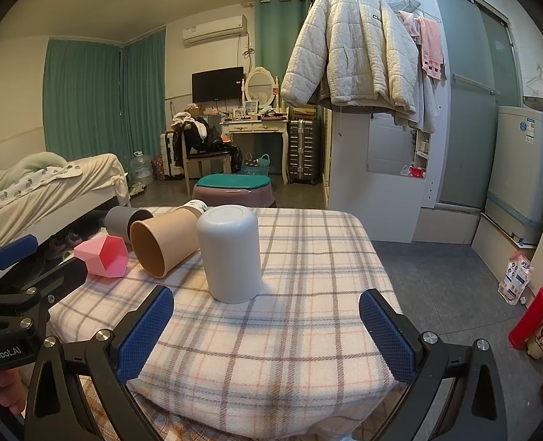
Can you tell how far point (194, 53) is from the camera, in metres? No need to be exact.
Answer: Depth: 2.29 metres.
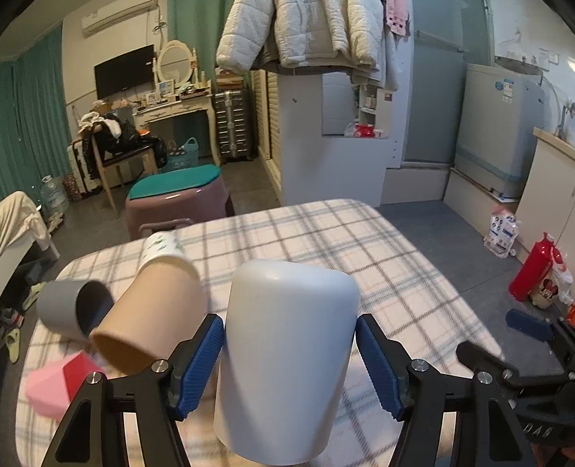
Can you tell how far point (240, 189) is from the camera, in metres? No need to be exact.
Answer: Depth: 1.73 metres.
